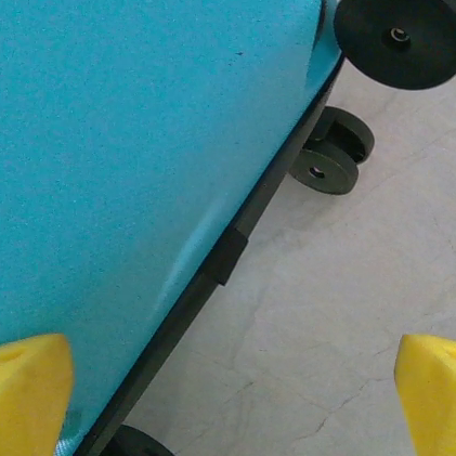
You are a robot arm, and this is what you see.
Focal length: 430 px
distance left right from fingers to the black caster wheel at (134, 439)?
From here, 2.4 inches left.
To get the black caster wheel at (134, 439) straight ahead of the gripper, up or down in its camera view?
Down, as the camera sees it.
